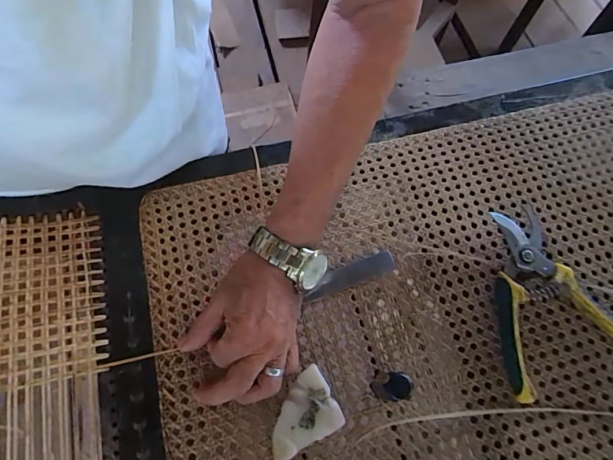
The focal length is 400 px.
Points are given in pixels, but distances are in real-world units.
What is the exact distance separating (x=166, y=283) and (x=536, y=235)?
401 mm

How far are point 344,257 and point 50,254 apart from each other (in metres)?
0.312

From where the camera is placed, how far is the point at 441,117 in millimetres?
494

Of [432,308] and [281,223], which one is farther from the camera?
[432,308]

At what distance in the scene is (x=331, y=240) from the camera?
43.8 cm

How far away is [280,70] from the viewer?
157.0cm

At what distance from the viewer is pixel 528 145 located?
478 millimetres

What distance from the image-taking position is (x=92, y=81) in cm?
24.0

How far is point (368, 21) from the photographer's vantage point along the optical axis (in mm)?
318

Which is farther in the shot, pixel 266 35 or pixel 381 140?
pixel 266 35

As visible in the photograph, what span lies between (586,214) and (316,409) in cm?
36.2

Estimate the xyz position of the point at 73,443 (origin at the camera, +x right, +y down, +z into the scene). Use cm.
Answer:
(-21.2, 19.4, 36.1)

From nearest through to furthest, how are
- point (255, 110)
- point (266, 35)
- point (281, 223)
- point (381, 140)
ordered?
point (281, 223) → point (381, 140) → point (255, 110) → point (266, 35)

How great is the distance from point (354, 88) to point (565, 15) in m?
1.717

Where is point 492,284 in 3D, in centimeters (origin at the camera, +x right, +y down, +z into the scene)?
(19.3, 5.6, 41.5)

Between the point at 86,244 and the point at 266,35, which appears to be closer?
the point at 86,244

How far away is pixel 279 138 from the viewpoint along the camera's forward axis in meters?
1.389

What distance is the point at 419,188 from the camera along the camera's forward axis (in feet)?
1.502

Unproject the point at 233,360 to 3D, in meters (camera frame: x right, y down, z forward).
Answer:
(-0.065, 0.115, 0.352)

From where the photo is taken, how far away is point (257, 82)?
1.490 m

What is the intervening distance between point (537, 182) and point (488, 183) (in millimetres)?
58

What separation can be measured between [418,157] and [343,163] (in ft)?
0.518

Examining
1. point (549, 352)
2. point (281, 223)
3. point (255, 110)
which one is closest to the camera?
point (281, 223)
